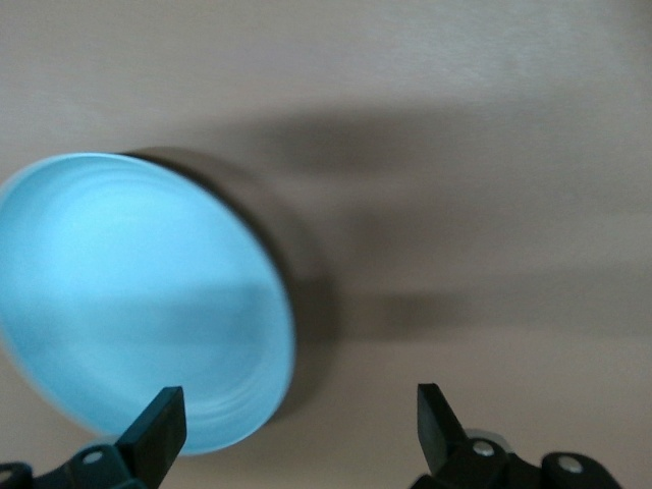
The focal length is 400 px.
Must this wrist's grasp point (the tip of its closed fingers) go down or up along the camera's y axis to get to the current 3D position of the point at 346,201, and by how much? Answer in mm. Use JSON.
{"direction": "up", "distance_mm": 83}

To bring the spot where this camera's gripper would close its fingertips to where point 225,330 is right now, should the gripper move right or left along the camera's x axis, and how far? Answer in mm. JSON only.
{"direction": "left", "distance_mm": 54}

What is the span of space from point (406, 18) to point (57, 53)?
0.599 ft

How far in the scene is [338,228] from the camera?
21.3 cm

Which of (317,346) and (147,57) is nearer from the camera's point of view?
(147,57)

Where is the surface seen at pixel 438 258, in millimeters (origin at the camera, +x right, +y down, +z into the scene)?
(58, 6, 207)

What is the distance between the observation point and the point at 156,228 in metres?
0.234

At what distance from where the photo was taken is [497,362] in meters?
0.220

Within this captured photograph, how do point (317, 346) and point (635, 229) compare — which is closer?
point (635, 229)

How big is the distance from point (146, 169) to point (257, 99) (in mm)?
73

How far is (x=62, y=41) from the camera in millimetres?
205

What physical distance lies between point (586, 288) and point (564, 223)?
0.037 meters

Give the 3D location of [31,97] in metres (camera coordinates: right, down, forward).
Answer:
(-0.167, -0.084, 0.220)

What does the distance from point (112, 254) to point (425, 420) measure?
0.210m

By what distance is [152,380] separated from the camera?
0.276 m

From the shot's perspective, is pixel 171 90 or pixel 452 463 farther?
pixel 171 90

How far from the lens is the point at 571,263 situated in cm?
19.4

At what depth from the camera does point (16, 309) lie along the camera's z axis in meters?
0.263

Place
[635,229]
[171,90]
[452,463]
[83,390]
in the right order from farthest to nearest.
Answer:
[83,390] → [171,90] → [635,229] → [452,463]

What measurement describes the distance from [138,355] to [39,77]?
7.05 inches

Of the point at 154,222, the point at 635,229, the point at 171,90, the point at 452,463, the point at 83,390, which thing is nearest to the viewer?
the point at 452,463

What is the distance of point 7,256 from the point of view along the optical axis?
0.250 metres

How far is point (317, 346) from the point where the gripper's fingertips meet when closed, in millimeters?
78

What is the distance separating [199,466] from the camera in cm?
29.8

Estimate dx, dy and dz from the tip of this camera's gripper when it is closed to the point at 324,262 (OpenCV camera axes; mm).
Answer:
(9, -51, 57)

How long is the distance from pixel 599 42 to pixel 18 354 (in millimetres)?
375

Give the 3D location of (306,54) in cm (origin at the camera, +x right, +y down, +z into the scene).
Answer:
(-1.1, -9.0, 18.5)
